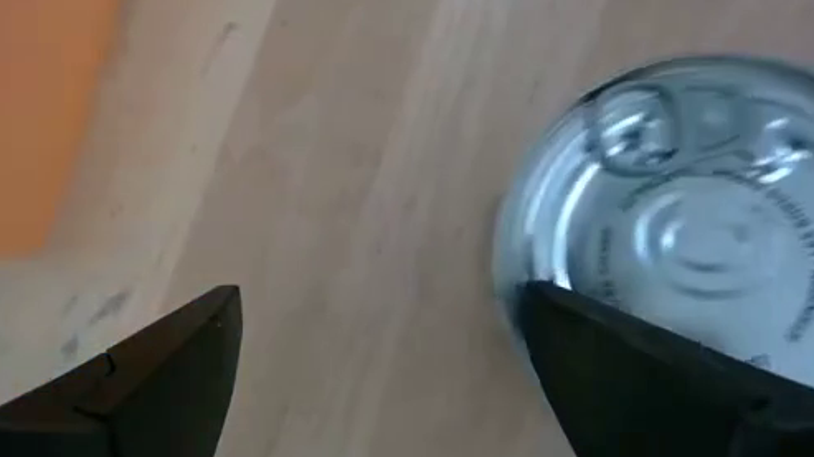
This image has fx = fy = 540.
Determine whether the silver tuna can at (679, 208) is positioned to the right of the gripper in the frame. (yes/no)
yes
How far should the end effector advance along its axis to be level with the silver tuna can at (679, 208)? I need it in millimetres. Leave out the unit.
6
